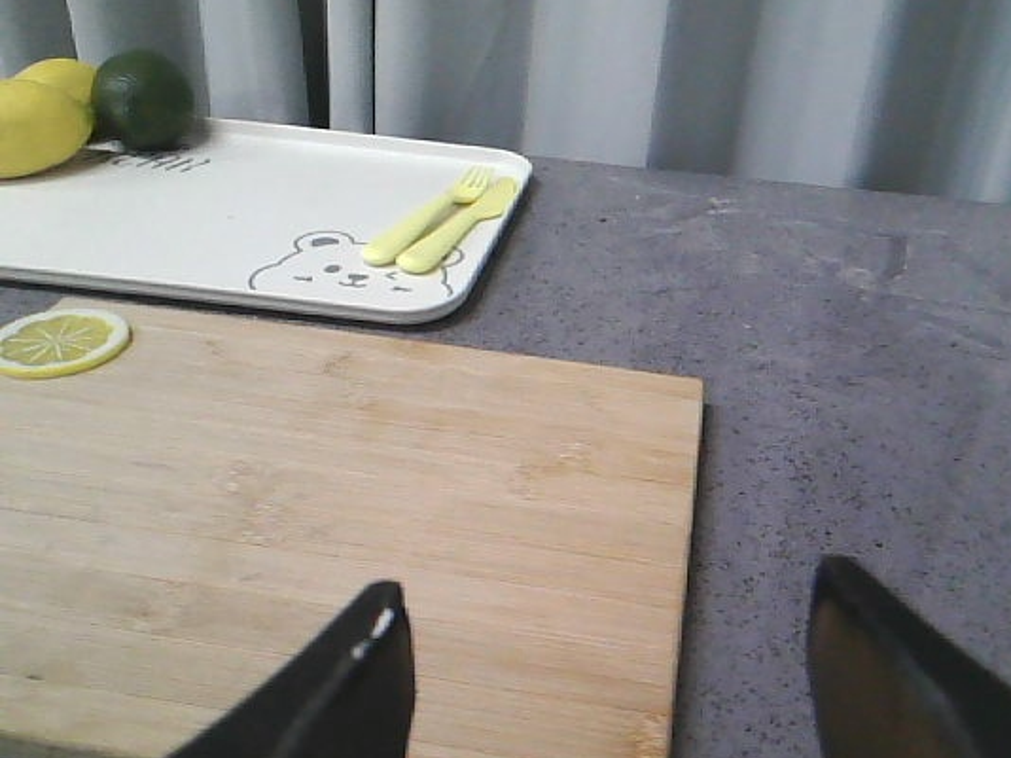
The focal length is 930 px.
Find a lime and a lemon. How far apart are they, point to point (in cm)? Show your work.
Lime: at (141, 91), depth ≈ 64.4 cm
Lemon: at (44, 122), depth ≈ 60.7 cm
Offset in the image plane ≈ 5.4 cm
Depth offset = 64.4 − 60.7 = 3.7 cm
Straight-line distance = √(offset in the image plane² + depth offset²) = √(5.4² + 3.7²) = 6.5 cm
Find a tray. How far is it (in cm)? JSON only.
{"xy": [258, 216], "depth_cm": 59.8}
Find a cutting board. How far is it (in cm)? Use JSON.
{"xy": [209, 489], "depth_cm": 35.6}
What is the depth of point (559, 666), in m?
0.295
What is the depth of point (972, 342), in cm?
52.9
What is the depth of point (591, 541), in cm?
34.4
